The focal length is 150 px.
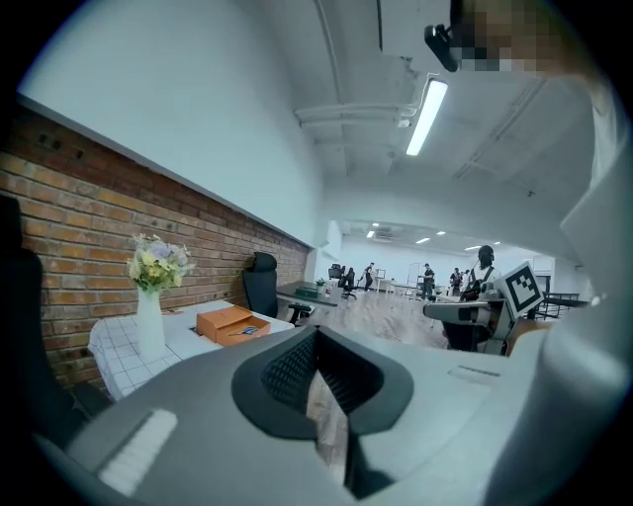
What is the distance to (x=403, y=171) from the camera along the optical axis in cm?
278.4

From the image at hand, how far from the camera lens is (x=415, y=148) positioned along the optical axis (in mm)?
1641

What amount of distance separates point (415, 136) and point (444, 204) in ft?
6.11

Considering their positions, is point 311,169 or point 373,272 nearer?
point 311,169

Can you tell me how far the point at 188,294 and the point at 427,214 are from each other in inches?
147.08

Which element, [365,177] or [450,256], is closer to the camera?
[365,177]

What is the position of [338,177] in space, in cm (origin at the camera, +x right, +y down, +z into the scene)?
(51.7, -168.0, 312.4)

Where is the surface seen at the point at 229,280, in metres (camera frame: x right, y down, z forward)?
(-0.668, 0.221, 1.059)

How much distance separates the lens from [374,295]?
221.53 inches

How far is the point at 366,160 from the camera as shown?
2687 mm

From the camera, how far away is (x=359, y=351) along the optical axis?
71 mm

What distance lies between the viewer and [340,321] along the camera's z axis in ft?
9.90

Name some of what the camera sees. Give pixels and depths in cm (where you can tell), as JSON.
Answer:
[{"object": "scissors", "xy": [249, 331]}, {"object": "box", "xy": [230, 322], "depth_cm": 56.3}]

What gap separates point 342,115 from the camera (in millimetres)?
1412

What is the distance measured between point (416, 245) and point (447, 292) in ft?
7.29

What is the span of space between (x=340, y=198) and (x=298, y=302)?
7.830 feet

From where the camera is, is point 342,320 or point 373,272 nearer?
point 342,320

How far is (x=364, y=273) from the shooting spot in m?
5.76
